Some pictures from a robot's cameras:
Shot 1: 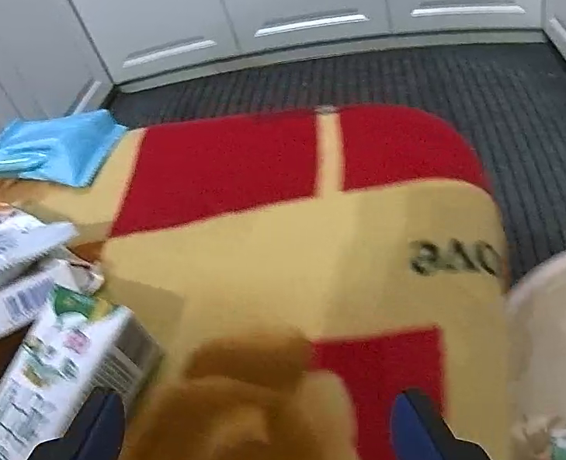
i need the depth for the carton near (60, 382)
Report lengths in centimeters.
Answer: 16.6 centimeters.
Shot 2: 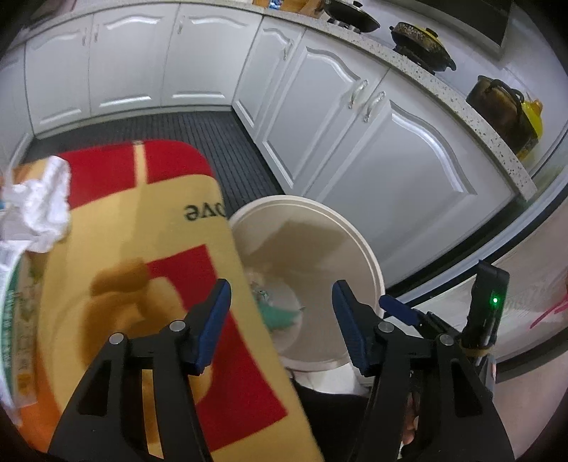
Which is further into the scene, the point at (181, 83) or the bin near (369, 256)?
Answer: The point at (181, 83).
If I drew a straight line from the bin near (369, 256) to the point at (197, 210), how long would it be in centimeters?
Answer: 28.4 centimeters.
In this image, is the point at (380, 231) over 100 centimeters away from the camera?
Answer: No.
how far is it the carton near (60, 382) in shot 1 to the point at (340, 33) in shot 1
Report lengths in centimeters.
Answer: 134.1 centimeters.
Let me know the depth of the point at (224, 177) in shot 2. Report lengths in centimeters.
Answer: 94.1 centimeters.
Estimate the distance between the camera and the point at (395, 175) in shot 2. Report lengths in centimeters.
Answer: 49.8 centimeters.
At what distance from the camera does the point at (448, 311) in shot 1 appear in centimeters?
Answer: 19.0 centimeters.
